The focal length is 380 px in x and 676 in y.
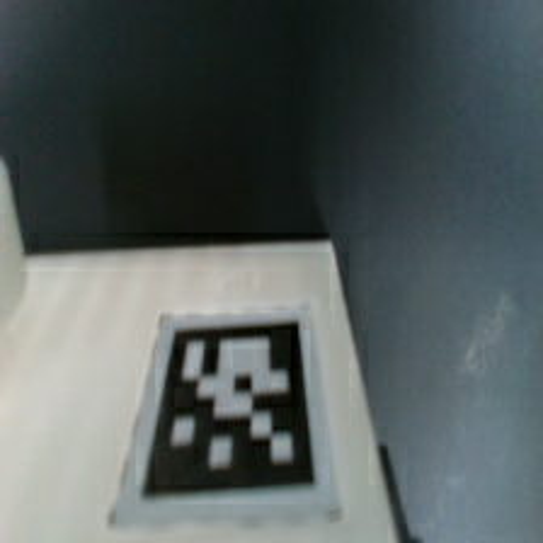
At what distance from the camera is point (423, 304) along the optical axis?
0.263ft

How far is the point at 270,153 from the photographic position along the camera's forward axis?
71mm

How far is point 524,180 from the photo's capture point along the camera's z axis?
0.242ft

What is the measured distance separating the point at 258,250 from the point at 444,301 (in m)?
0.039

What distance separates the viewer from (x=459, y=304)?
0.080 metres

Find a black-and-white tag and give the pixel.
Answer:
(231, 403)

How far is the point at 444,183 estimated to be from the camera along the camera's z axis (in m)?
0.073

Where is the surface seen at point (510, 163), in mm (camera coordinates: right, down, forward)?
(44, -11, 73)

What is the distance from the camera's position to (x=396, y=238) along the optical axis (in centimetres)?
7.6

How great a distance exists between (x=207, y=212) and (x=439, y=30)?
46 mm

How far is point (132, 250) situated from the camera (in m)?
0.076

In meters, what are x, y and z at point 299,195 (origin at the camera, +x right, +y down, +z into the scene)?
(0.005, -0.008, 0.073)

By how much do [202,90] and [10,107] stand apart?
0.034 meters

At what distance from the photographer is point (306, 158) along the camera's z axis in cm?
7.2
